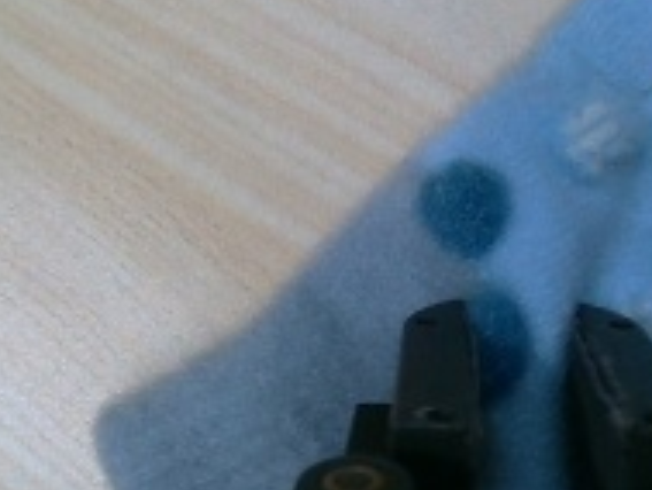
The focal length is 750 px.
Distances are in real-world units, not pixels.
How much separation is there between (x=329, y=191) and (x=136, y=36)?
0.04 metres

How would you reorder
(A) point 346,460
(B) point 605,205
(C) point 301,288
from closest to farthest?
(A) point 346,460, (B) point 605,205, (C) point 301,288

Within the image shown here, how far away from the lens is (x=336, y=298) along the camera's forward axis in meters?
0.10

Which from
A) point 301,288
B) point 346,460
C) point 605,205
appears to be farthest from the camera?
point 301,288

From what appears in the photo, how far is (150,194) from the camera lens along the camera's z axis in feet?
0.41

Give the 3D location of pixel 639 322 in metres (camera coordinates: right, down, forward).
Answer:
(0.038, 0.009, 0.086)

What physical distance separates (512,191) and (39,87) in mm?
81

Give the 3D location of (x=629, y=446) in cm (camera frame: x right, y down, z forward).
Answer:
(2.7, 1.8, 6.3)

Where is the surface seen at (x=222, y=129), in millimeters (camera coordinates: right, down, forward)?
(-16, -18, 124)

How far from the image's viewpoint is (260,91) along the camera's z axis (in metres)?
0.12

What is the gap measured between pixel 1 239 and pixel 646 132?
99 millimetres

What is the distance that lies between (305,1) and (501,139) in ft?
0.16

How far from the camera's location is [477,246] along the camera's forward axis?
8.9 centimetres

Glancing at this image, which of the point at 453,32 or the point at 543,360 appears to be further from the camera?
the point at 453,32

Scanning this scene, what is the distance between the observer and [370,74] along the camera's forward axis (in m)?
0.12

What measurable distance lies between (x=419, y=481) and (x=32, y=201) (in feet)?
0.28

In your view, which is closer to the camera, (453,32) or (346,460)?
(346,460)

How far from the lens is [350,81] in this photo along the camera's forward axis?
0.12 m

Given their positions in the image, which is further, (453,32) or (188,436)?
(453,32)

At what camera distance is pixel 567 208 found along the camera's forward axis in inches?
3.46

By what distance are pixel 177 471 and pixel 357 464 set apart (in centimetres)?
3.8

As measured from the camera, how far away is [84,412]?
0.397 feet

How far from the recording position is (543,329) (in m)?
0.09
